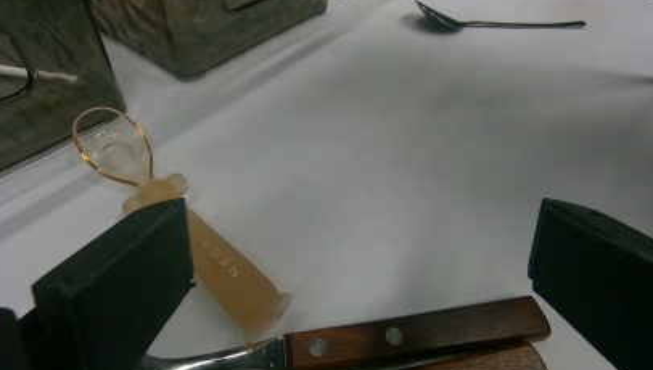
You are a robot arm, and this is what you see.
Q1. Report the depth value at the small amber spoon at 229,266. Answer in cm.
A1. ~12.2 centimetres

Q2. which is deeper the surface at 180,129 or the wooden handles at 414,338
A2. The surface at 180,129

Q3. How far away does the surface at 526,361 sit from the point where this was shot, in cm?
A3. ~11.7 centimetres

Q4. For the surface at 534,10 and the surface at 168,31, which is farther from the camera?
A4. The surface at 534,10

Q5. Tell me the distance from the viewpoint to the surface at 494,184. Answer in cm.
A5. ~18.9 centimetres

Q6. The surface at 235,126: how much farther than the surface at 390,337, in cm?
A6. ~7.4 centimetres

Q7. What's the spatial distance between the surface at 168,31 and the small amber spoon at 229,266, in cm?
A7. ~14.0 centimetres

